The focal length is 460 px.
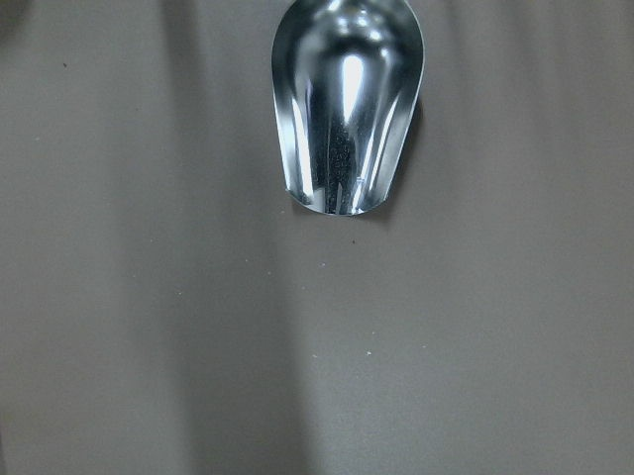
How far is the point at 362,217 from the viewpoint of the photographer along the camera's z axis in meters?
0.323

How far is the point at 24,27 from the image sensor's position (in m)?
0.343

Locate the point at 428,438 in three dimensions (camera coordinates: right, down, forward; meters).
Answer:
(0.077, 0.141, 0.318)

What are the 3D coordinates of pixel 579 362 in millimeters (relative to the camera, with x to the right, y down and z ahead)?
(177, 86, 310)

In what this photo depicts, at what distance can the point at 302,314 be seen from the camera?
0.328m

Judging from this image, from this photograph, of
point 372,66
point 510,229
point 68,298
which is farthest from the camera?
point 68,298

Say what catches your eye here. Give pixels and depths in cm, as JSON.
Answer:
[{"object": "metal scoop", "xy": [347, 110], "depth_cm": 29.5}]

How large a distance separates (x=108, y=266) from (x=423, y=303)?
0.231 metres

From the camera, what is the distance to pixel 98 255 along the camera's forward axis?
0.340 metres

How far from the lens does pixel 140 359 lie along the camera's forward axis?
1.106 feet

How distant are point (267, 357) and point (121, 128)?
200mm

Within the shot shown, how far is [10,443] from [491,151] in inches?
16.25

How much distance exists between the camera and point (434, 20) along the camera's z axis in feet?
1.048

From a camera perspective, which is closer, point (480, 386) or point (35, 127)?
point (480, 386)

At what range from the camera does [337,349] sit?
327 millimetres

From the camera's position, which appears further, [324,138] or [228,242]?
[228,242]

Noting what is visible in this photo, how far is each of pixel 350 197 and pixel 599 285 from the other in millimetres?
180

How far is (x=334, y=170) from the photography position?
0.302 m
